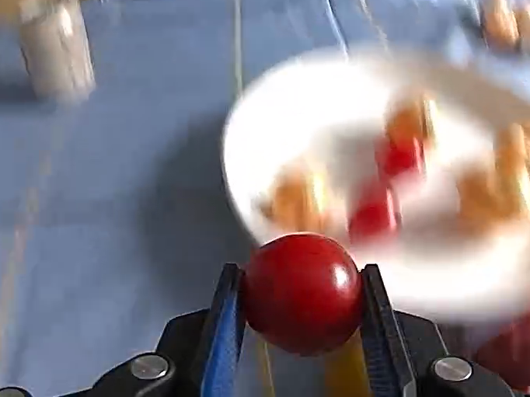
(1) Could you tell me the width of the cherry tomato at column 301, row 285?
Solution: 29mm
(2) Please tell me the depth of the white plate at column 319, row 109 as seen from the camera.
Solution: 373mm
